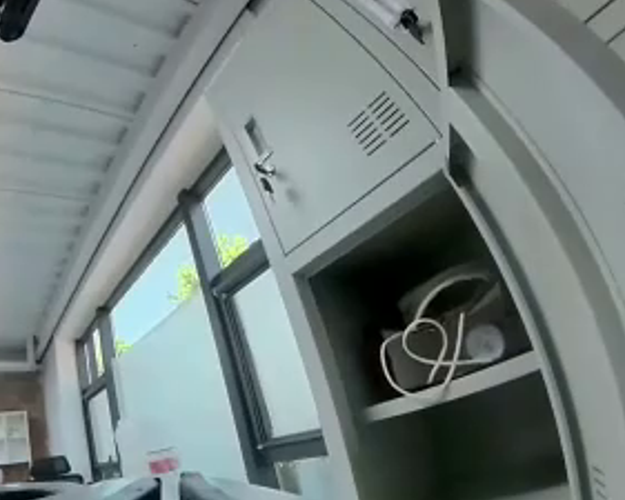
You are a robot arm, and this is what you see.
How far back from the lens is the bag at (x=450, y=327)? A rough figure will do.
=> approx. 0.5 metres
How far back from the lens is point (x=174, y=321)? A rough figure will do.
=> approx. 2.0 metres
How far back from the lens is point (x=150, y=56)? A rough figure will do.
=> approx. 1.5 metres
